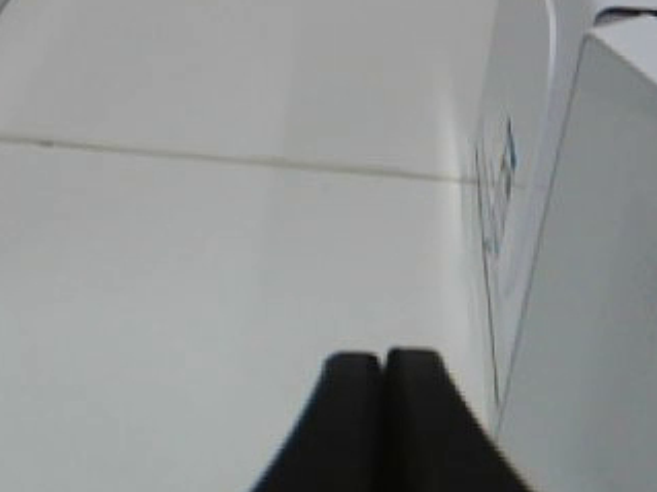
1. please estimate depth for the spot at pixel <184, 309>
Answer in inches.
22
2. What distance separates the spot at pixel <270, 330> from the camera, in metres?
0.56
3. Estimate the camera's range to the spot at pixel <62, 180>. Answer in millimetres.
645
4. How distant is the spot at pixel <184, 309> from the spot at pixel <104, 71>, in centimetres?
25
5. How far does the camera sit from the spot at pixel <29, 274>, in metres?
0.58
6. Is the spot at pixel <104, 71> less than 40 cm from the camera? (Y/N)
N
